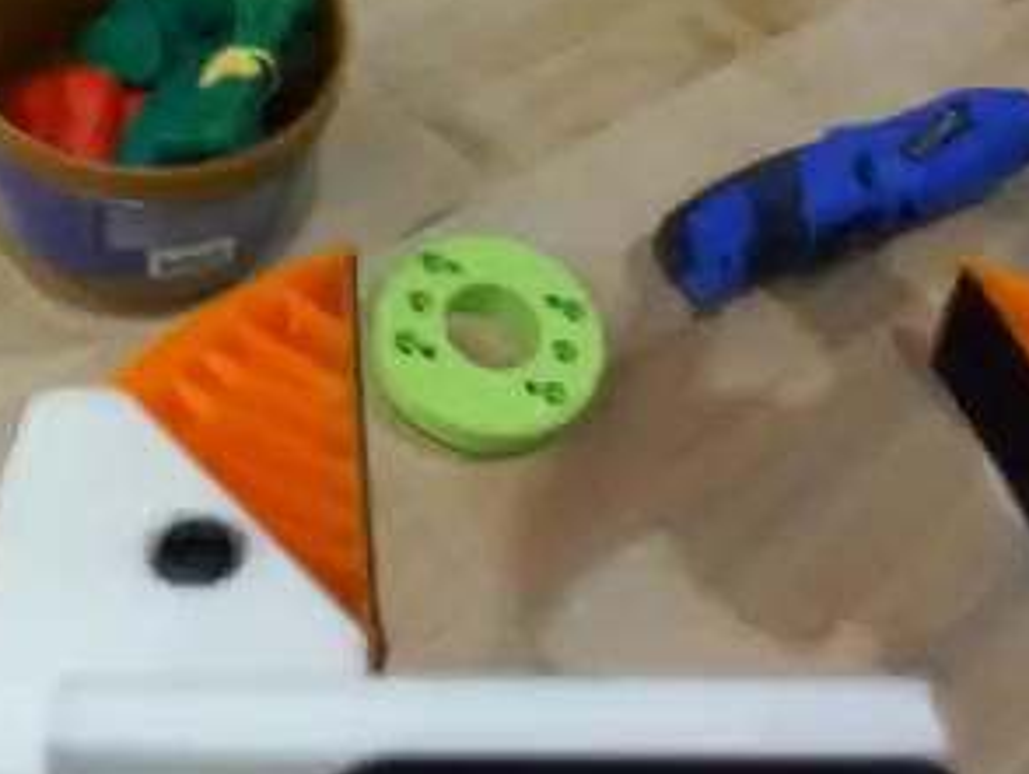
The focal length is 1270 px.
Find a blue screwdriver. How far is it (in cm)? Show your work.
Pixel: (838, 194)
Opposite edges: (833, 129), (881, 242)
Size in pixels = sqrt((881 - 833)^2 + (242 - 129)^2) = 123 px
Actual size ≈ 5.1 cm
Depth = focal length * actual size / size in pixels = 1270 * 5.1 / 123 = 52.7 cm
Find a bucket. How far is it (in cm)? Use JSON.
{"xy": [131, 236], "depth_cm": 42.9}
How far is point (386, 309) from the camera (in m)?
0.475
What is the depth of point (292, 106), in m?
0.465
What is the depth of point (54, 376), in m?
0.463
